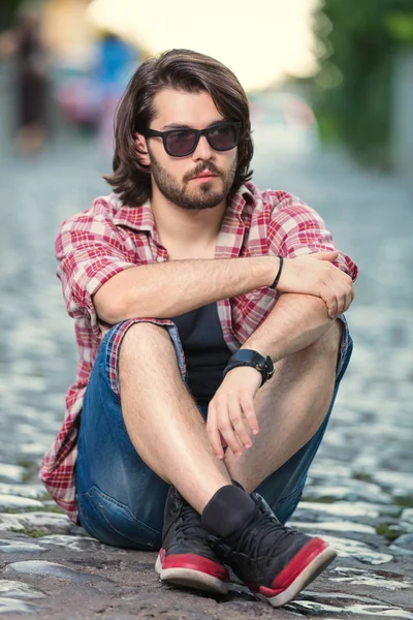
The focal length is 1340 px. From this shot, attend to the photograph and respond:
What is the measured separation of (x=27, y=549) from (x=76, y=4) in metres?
52.2

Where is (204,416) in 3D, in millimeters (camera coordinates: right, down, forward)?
(-4, 308, 3850)

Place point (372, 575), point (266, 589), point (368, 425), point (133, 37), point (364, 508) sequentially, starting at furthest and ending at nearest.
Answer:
point (133, 37), point (368, 425), point (364, 508), point (372, 575), point (266, 589)

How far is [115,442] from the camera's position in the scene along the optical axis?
366 centimetres

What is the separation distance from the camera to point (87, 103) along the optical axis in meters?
35.6

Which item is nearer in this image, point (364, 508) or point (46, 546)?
point (46, 546)

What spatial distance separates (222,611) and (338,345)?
0.91 m

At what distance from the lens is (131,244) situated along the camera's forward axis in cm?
409

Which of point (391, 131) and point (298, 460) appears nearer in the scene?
point (298, 460)

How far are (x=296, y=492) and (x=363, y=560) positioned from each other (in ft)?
0.92

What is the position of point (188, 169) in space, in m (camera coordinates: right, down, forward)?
(-0.05, -0.42, 4.05)

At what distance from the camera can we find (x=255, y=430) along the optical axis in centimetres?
335

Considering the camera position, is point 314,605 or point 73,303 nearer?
point 314,605

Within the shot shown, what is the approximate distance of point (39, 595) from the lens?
10.5 feet

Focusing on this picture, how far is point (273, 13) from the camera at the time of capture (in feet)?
113

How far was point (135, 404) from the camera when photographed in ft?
11.3

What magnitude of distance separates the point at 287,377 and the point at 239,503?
1.63 ft

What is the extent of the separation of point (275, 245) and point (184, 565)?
1.24 meters

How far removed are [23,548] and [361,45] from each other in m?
21.3

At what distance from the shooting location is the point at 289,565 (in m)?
3.15

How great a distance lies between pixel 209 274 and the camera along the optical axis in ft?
12.3

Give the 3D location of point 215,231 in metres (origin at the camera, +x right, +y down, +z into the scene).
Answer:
(0.03, -0.25, 4.23)

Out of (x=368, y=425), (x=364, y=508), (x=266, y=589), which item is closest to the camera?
(x=266, y=589)
